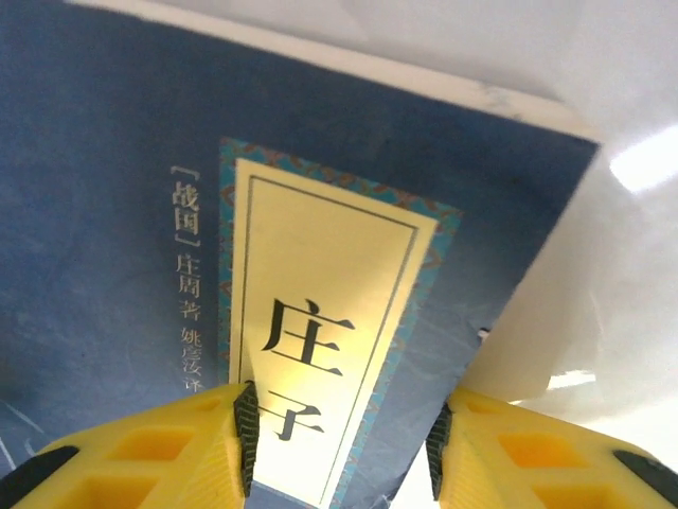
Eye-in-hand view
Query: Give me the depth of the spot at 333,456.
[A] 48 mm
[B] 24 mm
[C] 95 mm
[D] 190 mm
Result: [C] 95 mm
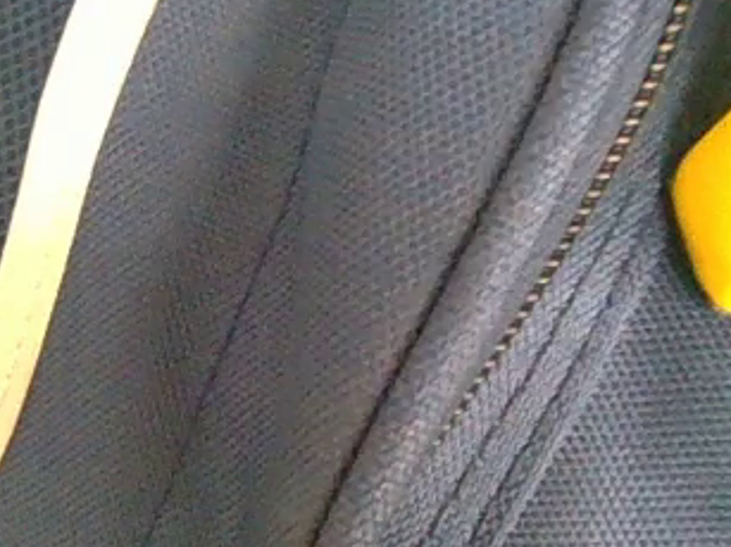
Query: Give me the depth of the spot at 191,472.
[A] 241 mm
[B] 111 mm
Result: [B] 111 mm
